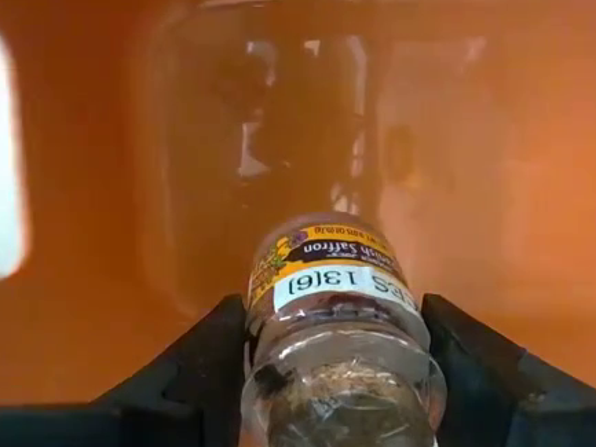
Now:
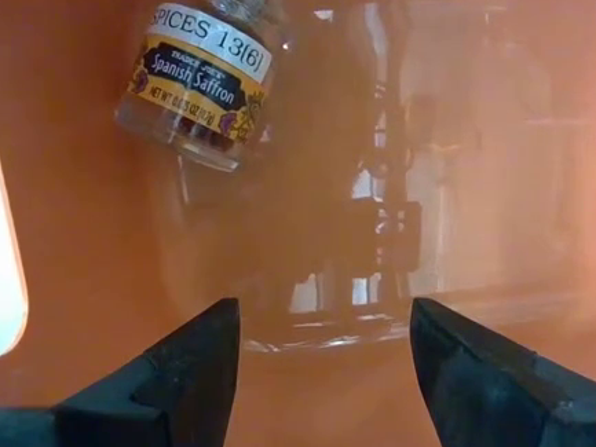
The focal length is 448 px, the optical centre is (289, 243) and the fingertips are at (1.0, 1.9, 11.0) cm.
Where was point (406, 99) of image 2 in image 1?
[381, 134]
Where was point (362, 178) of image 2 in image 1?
[340, 203]
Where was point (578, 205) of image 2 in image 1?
[520, 233]
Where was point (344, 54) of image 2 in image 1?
[327, 86]
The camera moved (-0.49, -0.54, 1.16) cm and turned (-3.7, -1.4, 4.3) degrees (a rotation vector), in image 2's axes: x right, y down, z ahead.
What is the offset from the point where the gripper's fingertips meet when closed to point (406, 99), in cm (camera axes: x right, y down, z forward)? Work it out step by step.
Same point in image 1: (381, 134)
Lens distortion: small
Without the rotation = (381, 134) rotated by (3.7, 1.4, -4.3) degrees = (385, 95)
Parallax in x = 385 - 406 = -21 px
Pixels from centre = 385 - 289 = 96 px
Depth = (focal length × move right - pixels from centre × move ahead) / parallax = (448 × (-0.49) - 96 × 1.16) / (-21) = (-219.52 - 111.36) / (-21) = -330.88 / (-21) = 15.8 cm
Right of the camera = (x - centre x) × depth / focal length = (406 - 289) × 15.8 / 448 = 4.1 cm
Down from the camera = (y - centre y) × depth / focal length = (99 - 243) × 15.8 / 448 = -5.1 cm
From the fingertips = (right, down, depth) - fingertips = (4.1, -5.1, 15.8) - (1.0, 1.9, 11.0) = (3.1, -7.0, 4.8) cm
Between the fingers? no
